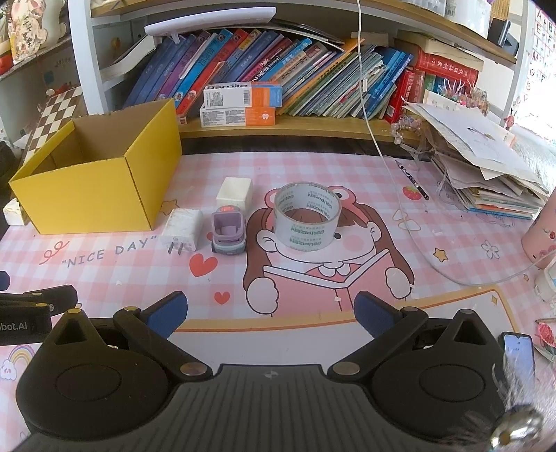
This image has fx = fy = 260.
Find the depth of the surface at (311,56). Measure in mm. 431 mm.
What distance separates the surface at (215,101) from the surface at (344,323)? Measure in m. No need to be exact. 0.42 m.
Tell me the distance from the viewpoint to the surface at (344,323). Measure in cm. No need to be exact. 24 cm.
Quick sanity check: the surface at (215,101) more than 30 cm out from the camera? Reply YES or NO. YES.
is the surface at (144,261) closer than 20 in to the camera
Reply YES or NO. YES.
